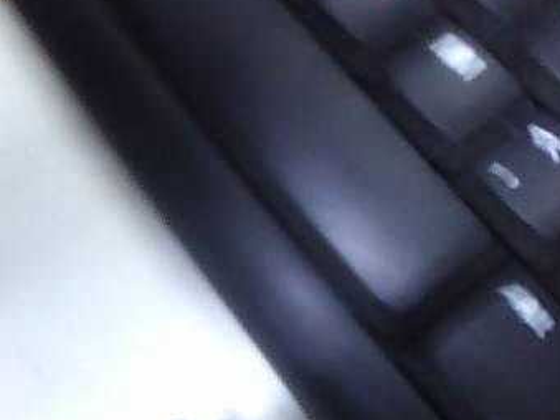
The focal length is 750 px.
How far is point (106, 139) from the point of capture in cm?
13.6

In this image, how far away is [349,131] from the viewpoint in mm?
116

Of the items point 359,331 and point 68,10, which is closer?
point 359,331

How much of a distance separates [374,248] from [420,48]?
33mm

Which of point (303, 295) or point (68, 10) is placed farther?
point (68, 10)

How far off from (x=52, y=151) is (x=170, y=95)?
30 mm

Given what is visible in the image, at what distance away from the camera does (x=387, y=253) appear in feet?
0.366

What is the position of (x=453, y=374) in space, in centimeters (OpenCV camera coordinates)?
(2.4, 2.3, 10.7)

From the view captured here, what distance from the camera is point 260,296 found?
120mm

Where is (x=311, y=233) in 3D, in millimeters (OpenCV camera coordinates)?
(5, 4, 116)

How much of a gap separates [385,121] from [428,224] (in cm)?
1.7

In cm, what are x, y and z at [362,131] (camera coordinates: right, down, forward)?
(1.3, -1.2, 11.6)

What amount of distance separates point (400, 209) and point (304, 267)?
0.017 meters

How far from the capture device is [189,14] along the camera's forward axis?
12.6 cm

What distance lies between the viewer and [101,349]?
0.130 meters

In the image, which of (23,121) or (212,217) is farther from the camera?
(23,121)

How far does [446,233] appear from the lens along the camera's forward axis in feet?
0.362

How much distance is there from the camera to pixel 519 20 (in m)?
0.116

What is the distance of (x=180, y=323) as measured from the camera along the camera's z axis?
13.1 centimetres

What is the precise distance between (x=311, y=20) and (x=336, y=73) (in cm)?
1.0

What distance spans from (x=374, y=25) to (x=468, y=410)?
0.060 meters
